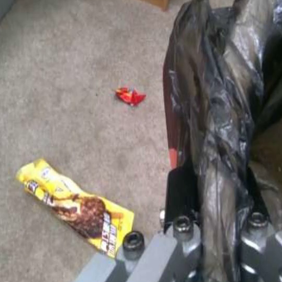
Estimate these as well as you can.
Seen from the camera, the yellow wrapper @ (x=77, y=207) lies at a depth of 46 centimetres.
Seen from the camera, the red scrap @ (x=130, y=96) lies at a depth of 65 centimetres.
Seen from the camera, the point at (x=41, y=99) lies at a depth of 60 centimetres.
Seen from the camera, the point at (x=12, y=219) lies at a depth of 45 centimetres.
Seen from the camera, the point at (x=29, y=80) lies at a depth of 63 centimetres.
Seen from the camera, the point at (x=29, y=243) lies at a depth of 43 centimetres.
